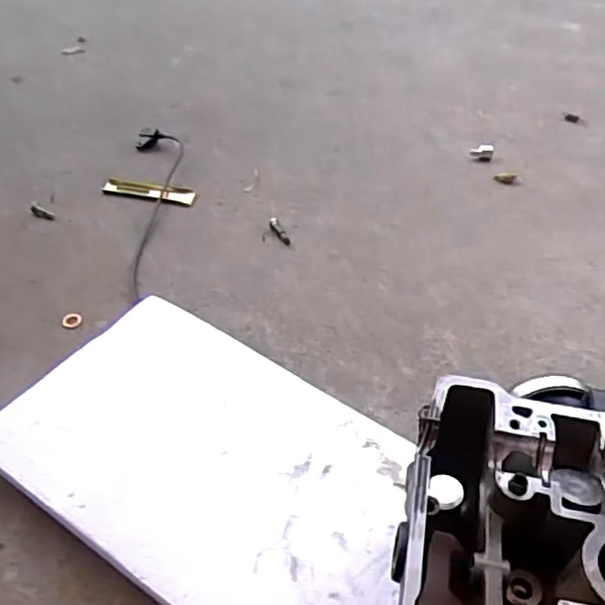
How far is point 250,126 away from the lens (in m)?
0.754

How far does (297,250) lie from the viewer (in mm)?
595

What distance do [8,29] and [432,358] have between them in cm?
74.2

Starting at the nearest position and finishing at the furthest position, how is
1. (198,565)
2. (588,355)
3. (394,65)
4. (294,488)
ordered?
(198,565) < (294,488) < (588,355) < (394,65)

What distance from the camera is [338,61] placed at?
88.9cm

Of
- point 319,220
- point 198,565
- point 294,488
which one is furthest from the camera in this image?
point 319,220

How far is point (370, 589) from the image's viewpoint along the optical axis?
362 millimetres

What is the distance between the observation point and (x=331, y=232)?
0.617 meters

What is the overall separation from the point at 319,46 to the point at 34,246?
54.1cm

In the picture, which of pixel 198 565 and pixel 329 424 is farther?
pixel 329 424

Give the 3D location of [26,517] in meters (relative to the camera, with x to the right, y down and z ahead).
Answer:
(-0.168, 0.131, 0.395)

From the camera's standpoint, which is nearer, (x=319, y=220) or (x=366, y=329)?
(x=366, y=329)

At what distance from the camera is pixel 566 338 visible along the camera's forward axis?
1.743 ft

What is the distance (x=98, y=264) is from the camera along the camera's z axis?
1.827 feet

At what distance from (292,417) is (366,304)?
0.488 ft

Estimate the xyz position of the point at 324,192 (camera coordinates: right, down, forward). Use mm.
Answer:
(23, -113, 670)

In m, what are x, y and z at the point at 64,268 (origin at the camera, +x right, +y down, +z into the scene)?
(-0.202, -0.029, 0.551)

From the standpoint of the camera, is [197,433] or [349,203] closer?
[197,433]

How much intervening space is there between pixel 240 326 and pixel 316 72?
0.475 m

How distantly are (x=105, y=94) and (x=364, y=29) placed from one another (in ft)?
1.382

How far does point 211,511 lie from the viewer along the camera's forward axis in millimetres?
387

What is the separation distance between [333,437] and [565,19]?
919mm

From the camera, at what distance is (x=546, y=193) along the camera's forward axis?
0.687m
